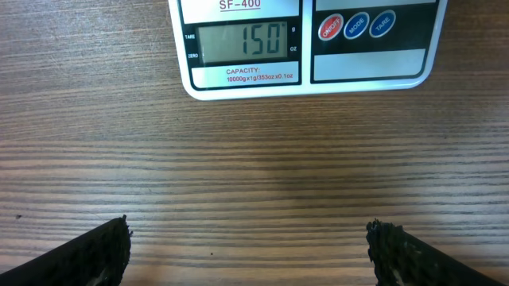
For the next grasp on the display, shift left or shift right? Left
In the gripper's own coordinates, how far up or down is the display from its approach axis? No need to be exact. 0.06 m up
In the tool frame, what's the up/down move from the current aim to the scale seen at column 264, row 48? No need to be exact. 0.06 m up
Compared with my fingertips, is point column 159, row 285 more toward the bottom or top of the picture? Bottom
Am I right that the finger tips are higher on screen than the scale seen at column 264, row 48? No
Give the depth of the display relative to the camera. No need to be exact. 0.15 m
